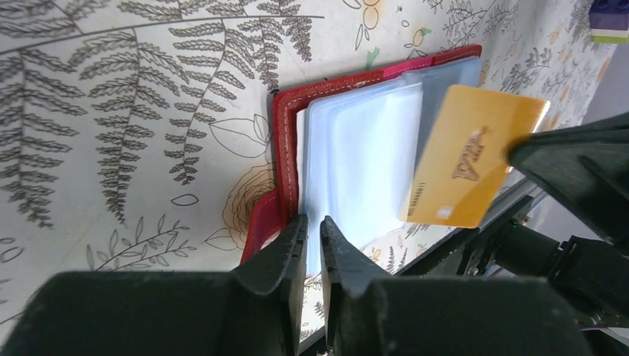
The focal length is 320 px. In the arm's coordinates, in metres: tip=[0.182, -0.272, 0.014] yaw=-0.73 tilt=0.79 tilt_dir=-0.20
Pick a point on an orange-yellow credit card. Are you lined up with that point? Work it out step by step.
Orange-yellow credit card: at (488, 118)
Going straight down, the gripper lands at: (311, 221)
Gap right in the image ~ 0.089 m
Gap up in the image ~ 0.040 m
Image right, in the arm's axes = (cos(yaw), sin(yaw)) = (cos(-0.73), sin(-0.73)) = (0.745, -0.667)
Image up, in the arm's axes = (-sin(yaw), cos(yaw)) = (0.667, 0.745)
Move = gap right * image right + gap up * image up = 0.089 * (0.745, -0.667) + 0.040 * (0.667, 0.745) = (0.093, -0.030) m
New position = tip + move = (0.182, -0.272) + (0.093, -0.030) = (0.275, -0.302) m
Distance to move = sqrt(0.093**2 + (-0.030)**2) = 0.098 m
Lined up (within 0.02 m)? 0.098 >= 0.02, so no
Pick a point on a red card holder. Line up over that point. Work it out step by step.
Red card holder: at (276, 207)
Going straight down, the gripper lands at: (311, 221)
Gap right in the image ~ -0.016 m
Gap up in the image ~ 0.012 m
Image right, in the arm's axes = (cos(yaw), sin(yaw)) = (cos(-0.73), sin(-0.73)) = (0.745, -0.667)
Image up, in the arm's axes = (-sin(yaw), cos(yaw)) = (0.667, 0.745)
Move = gap right * image right + gap up * image up = -0.016 * (0.745, -0.667) + 0.012 * (0.667, 0.745) = (-0.004, 0.020) m
New position = tip + move = (0.182, -0.272) + (-0.004, 0.020) = (0.178, -0.252) m
Distance to move = sqrt((-0.004)**2 + 0.020**2) = 0.02040 m
Lined up already (within 0.02 m)? 0.02040 >= 0.02, so no
